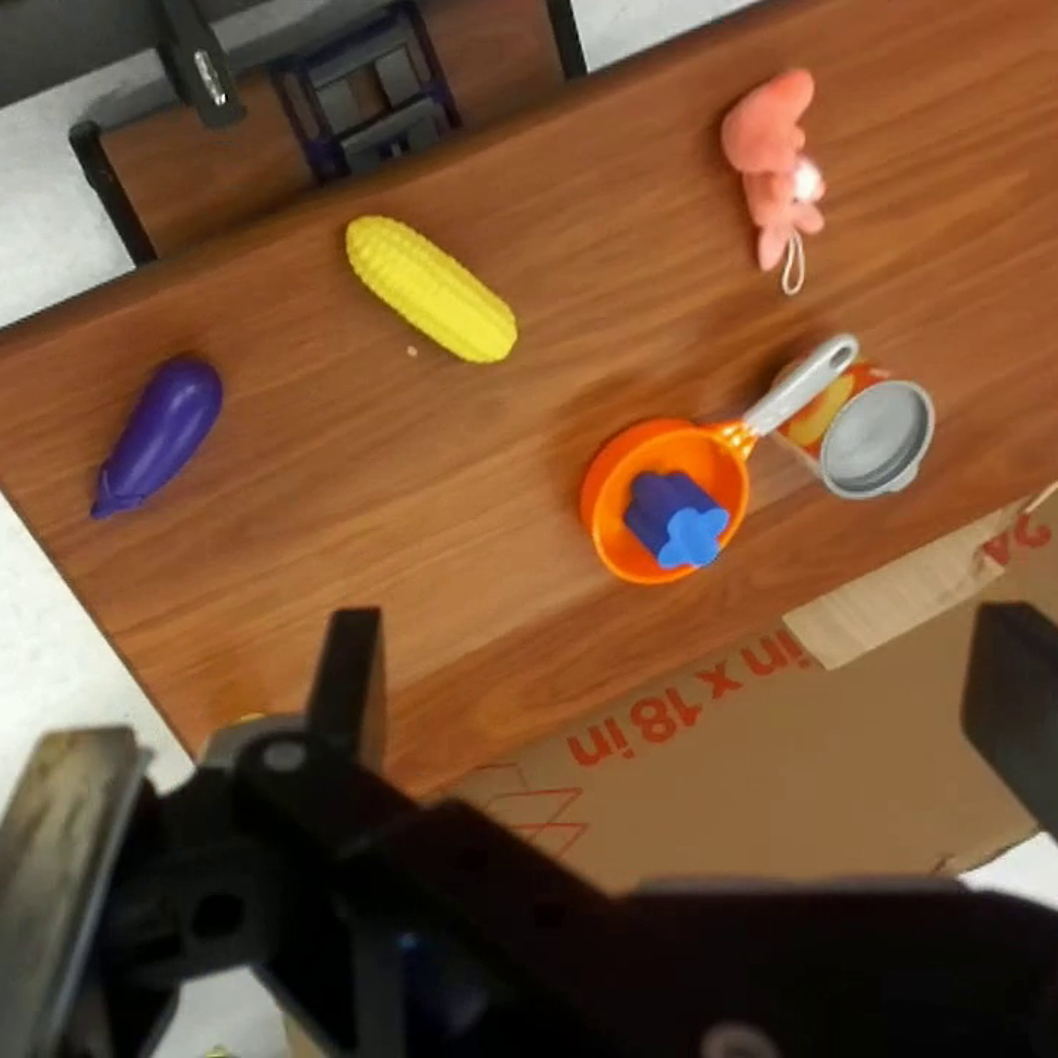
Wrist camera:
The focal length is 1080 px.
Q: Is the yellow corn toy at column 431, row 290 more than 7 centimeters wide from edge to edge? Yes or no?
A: No
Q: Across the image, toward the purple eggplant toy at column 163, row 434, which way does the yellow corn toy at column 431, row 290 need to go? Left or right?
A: Left
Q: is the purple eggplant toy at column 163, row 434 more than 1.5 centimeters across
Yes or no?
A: Yes
